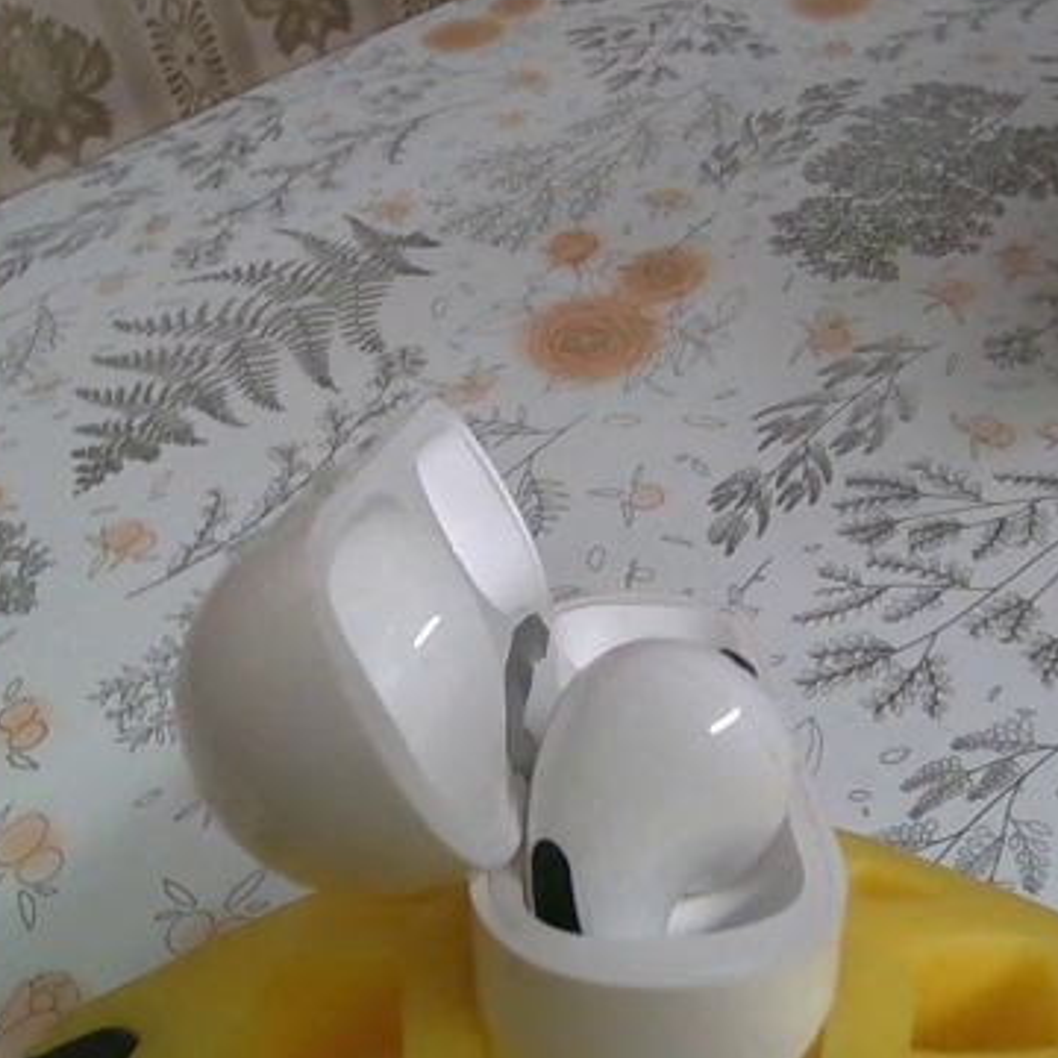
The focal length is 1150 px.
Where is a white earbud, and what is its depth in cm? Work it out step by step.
Pixel: (659, 794)
Edge pixels: (530, 789), (792, 789)
Size in pixels = 792 - 530 = 262 px
True size ≈ 1.5 cm
Distance = focal length · true size / size in pixels = 1150 · 1.5 / 262 = 6.6 cm
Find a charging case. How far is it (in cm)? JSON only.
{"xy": [377, 659], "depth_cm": 5.9}
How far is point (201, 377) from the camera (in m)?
0.38
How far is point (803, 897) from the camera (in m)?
0.06
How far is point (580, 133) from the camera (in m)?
0.48
